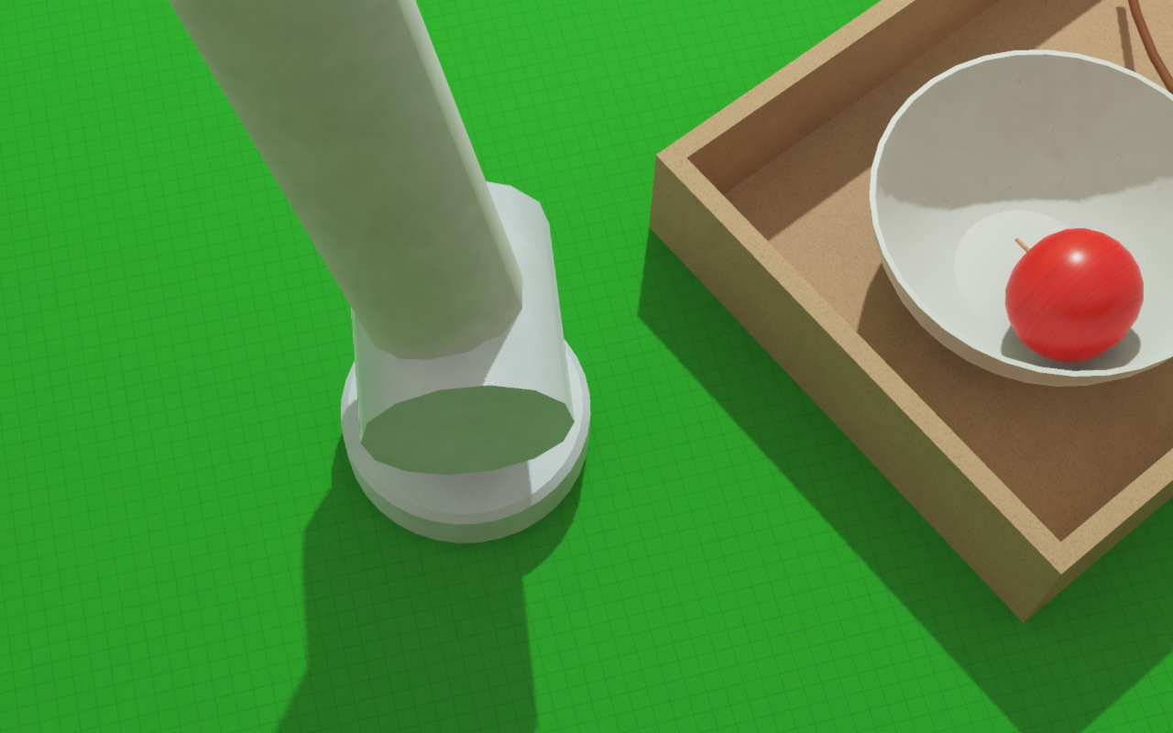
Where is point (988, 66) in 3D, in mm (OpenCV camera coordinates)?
(220, -164, 976)

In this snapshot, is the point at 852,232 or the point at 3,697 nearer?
the point at 3,697

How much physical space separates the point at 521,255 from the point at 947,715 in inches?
12.45

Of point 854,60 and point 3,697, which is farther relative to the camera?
point 854,60

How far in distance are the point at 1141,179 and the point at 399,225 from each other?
49.3 centimetres

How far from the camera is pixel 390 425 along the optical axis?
0.808 m

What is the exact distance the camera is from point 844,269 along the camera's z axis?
100.0 cm

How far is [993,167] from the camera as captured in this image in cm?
101.4

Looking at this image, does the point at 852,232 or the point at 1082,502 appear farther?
the point at 852,232

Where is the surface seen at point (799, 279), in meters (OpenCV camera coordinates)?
(0.109, -0.044, 0.915)

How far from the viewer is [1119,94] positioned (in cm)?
98.2

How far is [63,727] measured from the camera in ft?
2.894

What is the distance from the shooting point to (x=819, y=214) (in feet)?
3.332

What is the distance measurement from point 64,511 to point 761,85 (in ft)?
1.425

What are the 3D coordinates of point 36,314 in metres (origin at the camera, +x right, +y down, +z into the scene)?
(-0.303, -0.029, 0.982)

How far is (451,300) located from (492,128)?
31.3 centimetres

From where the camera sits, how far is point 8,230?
100.5cm

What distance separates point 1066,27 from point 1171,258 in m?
0.179

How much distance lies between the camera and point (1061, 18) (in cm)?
107.9

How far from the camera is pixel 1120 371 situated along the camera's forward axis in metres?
0.890

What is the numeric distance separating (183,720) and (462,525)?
16.8cm
